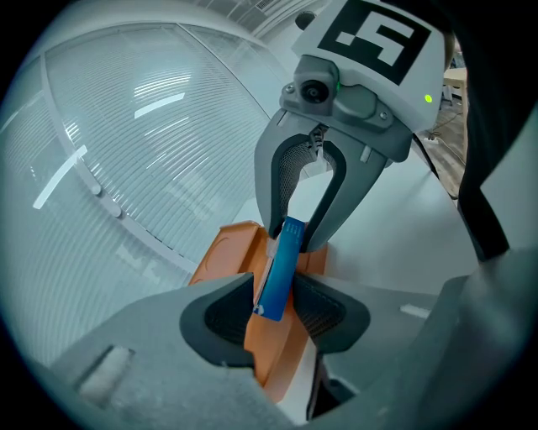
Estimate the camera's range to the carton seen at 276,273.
2.9 inches.
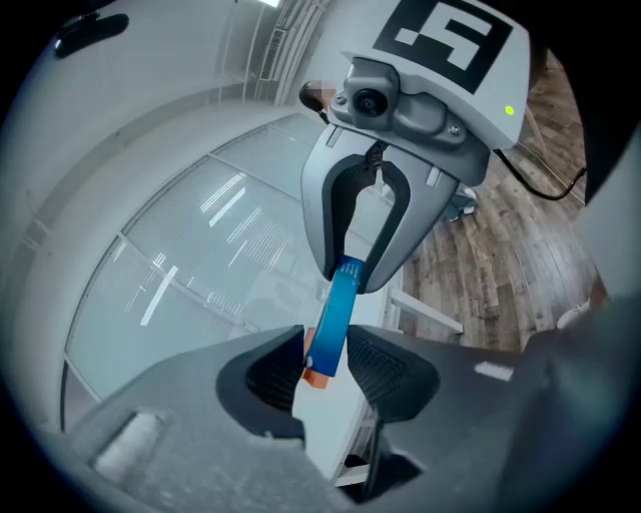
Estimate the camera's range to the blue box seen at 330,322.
3.8 inches.
